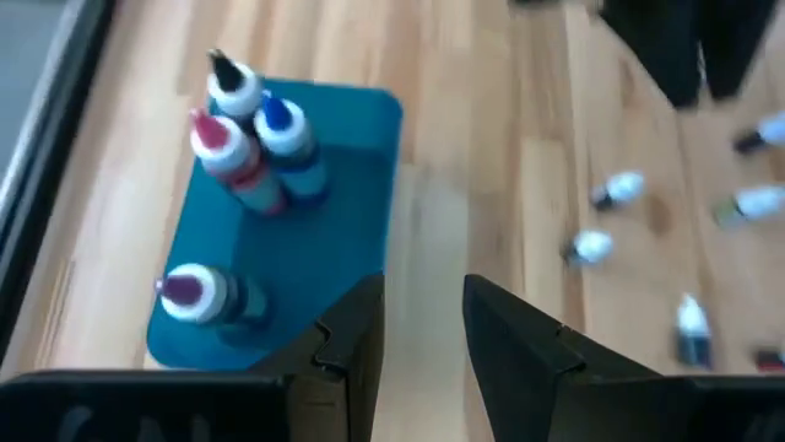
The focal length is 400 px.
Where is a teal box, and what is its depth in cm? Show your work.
Pixel: (309, 251)
Endpoints: (185, 202), (383, 259)
Size in the image = sqrt((383 - 185)**2 + (259 - 202)**2) = 206 px
True size ~ 15.8 cm
Depth = focal length * true size / size in the image = 400 * 15.8 / 206 = 30.7 cm
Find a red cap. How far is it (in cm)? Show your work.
Pixel: (211, 130)
Endpoints: (190, 111), (223, 145)
Size in the image = sqrt((223 - 190)**2 + (145 - 111)**2) = 47 px
True size ~ 2.3 cm
Depth = focal length * true size / size in the image = 400 * 2.3 / 47 = 19.6 cm
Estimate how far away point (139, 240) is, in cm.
29.5
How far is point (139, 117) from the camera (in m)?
0.33
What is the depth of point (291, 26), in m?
0.35
